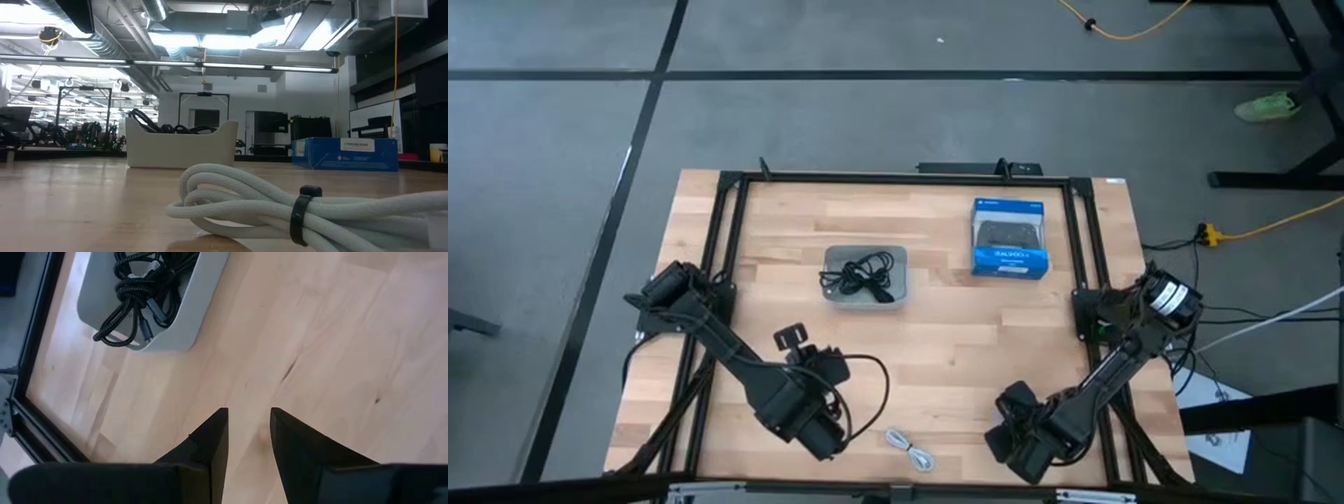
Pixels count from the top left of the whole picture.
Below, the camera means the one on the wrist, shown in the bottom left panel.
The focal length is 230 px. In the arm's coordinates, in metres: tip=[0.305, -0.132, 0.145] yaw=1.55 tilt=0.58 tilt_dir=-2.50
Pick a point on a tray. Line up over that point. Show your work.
Tray: at (190, 330)
Where the gripper would land: (288, 409)
Gap right in the picture: about -0.109 m
Gap up in the picture: about 0.096 m
Picture right, in the arm's axes = (cos(yaw), sin(yaw)) = (cos(1.55), sin(1.55)) = (0.021, 1.000)
Picture up, in the arm's axes = (-sin(yaw), cos(yaw)) = (-1.000, 0.021)
Move = gap right * picture right + gap up * picture up = -0.109 * (0.021, 1.000) + 0.096 * (-1.000, 0.021) = (-0.098, -0.107) m
New position = tip + move = (0.305, -0.132) + (-0.098, -0.107) = (0.207, -0.239) m
Length of the move = sqrt((-0.098)^2 + (-0.107)^2) = 0.145 m
Lined up to begin with (within 0.02 m)? 0.145 >= 0.02, so no
